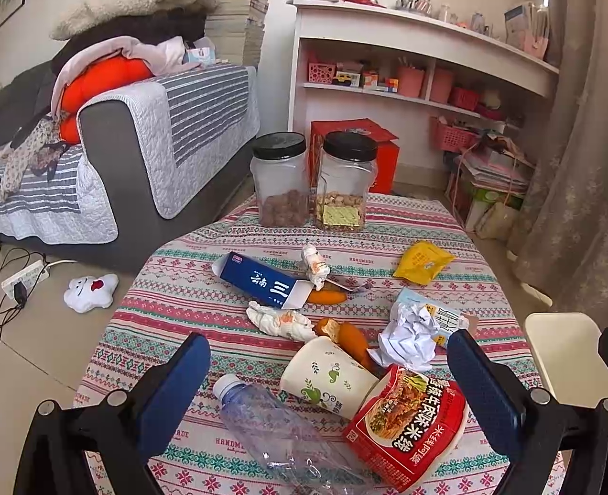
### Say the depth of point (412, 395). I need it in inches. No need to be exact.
9 inches from the camera.

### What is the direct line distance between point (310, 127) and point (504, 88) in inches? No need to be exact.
Around 35 inches, point to point.

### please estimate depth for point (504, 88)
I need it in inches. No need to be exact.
35 inches from the camera.

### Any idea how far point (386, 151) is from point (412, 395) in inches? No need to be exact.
Roughly 35 inches in a straight line.

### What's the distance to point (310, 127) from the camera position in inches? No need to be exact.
Close to 48 inches.

